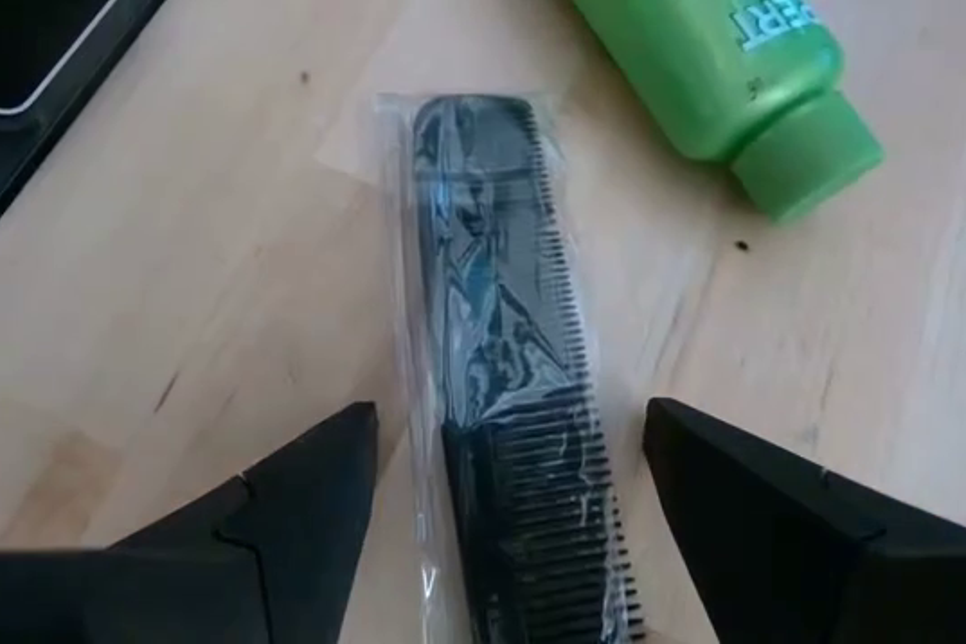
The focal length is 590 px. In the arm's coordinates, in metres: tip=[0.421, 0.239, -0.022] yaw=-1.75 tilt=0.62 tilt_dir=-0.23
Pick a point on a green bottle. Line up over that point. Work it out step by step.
Green bottle: pixel (725, 69)
Where the gripper would land: (522, 421)
Error right in the picture ≈ 0.033 m
Error up in the picture ≈ 0.058 m
Picture right, in the arm's axes = (cos(yaw), sin(yaw)) = (cos(-1.75), sin(-1.75)) = (-0.178, -0.984)
Picture up, in the arm's axes = (-sin(yaw), cos(yaw)) = (0.984, -0.178)
Move = error right * picture right + error up * picture up = 0.033 * (-0.178, -0.984) + 0.058 * (0.984, -0.178) = (0.051, -0.043) m
Target = tip + move = (0.421, 0.239) + (0.051, -0.043) = (0.472, 0.196) m
Length of the move = sqrt(0.051^2 + (-0.043)^2) = 0.067 m
Lined up already (within 0.02 m)? 0.067 >= 0.02, so no
